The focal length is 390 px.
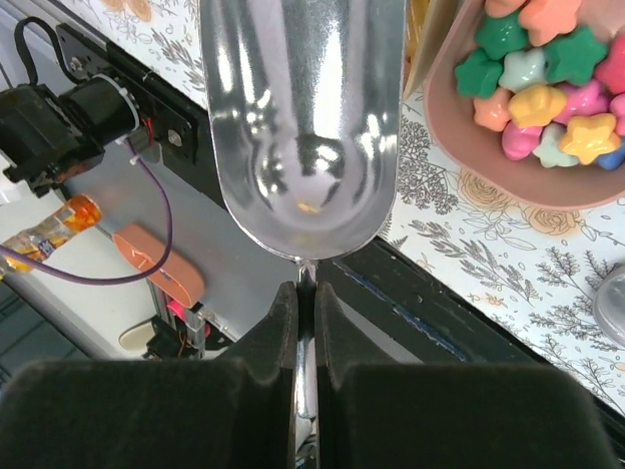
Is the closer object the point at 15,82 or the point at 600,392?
the point at 600,392

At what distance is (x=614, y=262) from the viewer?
0.772 ft

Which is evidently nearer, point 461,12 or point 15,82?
point 461,12

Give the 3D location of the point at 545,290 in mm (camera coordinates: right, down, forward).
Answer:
(167, 40, 278)

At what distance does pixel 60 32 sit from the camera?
42.6cm

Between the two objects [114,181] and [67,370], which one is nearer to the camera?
[67,370]

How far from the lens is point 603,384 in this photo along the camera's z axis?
0.999 feet

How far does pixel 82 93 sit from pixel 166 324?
74.9cm

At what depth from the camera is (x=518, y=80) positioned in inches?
7.26

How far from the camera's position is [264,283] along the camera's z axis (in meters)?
0.555

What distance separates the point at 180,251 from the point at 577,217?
58.5 centimetres

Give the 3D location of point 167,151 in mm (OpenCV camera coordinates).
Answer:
(-171, -98, 466)

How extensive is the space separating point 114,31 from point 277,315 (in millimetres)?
392

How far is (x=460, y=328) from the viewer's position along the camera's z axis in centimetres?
36.7

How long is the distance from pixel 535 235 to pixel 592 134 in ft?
0.320

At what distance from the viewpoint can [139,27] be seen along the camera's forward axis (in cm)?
35.2

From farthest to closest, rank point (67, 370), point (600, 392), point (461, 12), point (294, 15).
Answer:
point (600, 392) > point (461, 12) > point (294, 15) > point (67, 370)

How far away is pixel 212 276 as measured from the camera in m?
0.661

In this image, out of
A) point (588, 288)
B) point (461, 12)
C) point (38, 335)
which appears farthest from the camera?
point (38, 335)

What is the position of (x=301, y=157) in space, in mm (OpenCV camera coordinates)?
(-3, -22, 115)

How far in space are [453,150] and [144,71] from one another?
1.076 feet

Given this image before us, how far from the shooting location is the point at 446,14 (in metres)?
0.187

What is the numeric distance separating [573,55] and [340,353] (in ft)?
0.550
